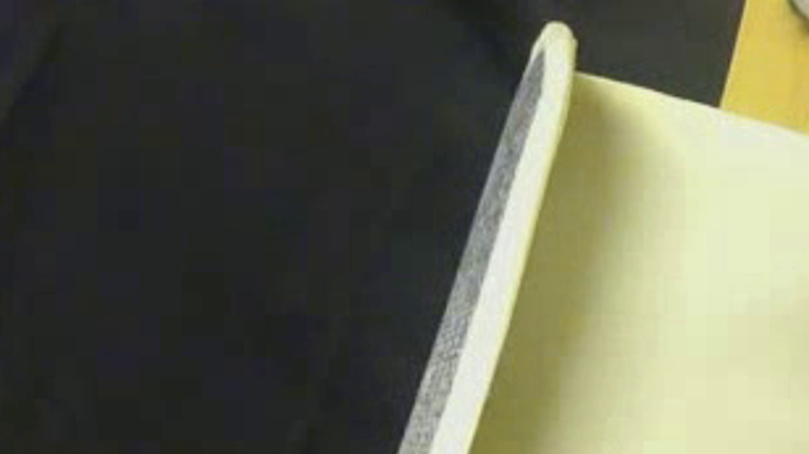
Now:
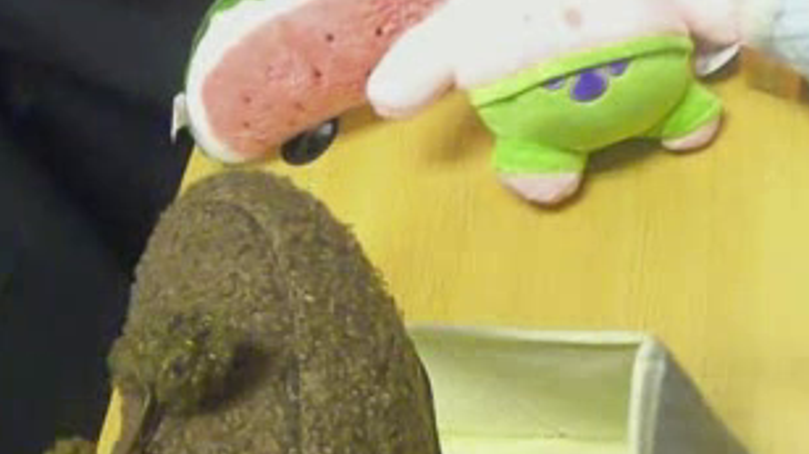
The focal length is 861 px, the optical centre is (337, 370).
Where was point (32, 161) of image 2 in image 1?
[473, 25]
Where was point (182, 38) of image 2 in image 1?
out of view
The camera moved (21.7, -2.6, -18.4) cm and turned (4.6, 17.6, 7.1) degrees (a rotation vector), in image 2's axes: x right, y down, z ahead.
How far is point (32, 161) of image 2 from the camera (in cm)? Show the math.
In image 1: (473, 25)
Lens distortion: too large to triangulate
Depth by eye ≈ 97.7 cm
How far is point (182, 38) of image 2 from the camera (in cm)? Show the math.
In image 1: out of view, so can't triangulate
Depth by eye ≈ 86.9 cm
